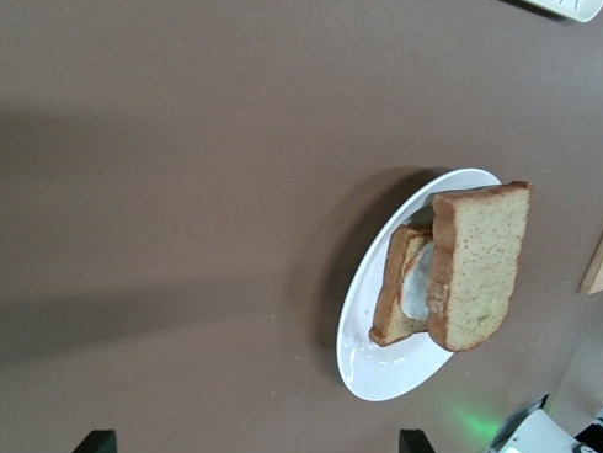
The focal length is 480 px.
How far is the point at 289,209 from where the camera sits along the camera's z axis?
0.322 meters

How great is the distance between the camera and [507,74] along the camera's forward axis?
1.388 ft

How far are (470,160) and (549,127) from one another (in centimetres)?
13.3

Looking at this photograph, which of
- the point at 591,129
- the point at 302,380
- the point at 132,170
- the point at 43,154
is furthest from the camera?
the point at 591,129

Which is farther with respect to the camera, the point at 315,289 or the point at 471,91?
the point at 471,91

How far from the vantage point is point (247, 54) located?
26.4 cm

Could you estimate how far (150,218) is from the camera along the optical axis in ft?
0.854

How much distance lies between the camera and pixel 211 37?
0.812 feet

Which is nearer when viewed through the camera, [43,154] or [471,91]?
[43,154]

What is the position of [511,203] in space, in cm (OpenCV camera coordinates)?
(17.2, -1.8, 39.8)

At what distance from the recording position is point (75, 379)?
0.264 meters

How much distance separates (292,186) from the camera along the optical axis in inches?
12.43

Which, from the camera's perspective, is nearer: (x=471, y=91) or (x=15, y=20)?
(x=15, y=20)

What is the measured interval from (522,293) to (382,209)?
1.140 ft

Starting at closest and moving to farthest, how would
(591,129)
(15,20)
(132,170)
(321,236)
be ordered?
1. (15,20)
2. (132,170)
3. (321,236)
4. (591,129)

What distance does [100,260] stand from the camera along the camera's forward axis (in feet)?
0.820

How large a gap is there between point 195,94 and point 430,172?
22.5 cm

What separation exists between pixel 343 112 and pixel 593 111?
0.387 meters

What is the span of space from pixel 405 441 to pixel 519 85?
1.300 ft

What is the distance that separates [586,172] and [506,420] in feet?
1.439

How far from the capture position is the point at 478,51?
1.267 ft

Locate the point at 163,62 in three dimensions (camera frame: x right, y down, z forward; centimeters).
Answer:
(-6.8, -8.0, 23.7)

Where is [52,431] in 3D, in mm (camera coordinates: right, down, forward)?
(-146, 120, 265)
